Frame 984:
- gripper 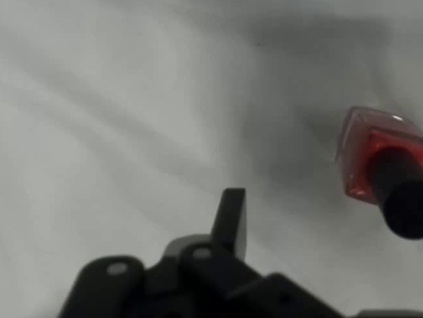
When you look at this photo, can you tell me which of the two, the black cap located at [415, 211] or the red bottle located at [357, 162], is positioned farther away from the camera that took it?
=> red bottle
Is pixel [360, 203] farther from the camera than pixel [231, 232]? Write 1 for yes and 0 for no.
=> 1
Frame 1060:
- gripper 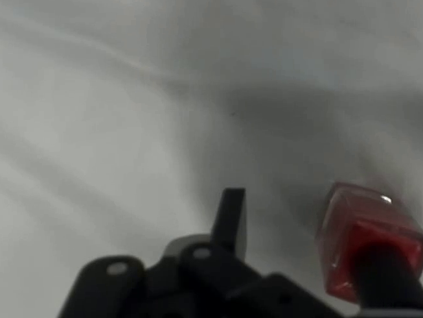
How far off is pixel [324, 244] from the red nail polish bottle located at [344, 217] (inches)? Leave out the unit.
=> 0.6
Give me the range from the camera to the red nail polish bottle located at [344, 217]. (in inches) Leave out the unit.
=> 6.0
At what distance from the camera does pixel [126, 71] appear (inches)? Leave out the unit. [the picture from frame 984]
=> 8.2
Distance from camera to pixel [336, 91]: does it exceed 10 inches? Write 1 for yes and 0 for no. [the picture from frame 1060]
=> 0
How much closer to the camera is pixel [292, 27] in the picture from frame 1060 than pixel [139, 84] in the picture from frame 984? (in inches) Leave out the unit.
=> 1.6
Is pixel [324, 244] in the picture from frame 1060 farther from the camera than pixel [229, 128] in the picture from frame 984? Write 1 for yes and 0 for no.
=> 0
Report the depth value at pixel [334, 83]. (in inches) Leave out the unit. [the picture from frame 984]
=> 7.6
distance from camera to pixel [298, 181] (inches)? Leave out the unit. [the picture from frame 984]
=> 8.2
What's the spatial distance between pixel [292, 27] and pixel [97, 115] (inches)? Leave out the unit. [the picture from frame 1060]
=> 3.2
